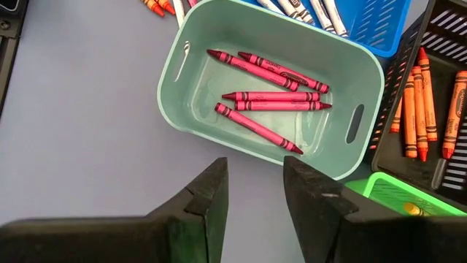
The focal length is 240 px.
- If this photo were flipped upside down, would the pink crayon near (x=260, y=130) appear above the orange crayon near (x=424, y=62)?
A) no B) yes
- B
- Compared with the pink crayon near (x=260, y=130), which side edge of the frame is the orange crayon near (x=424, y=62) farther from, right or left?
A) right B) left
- B
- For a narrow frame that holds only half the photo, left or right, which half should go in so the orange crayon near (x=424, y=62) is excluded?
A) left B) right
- A
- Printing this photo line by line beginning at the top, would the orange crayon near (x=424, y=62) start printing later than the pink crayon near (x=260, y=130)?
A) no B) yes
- A
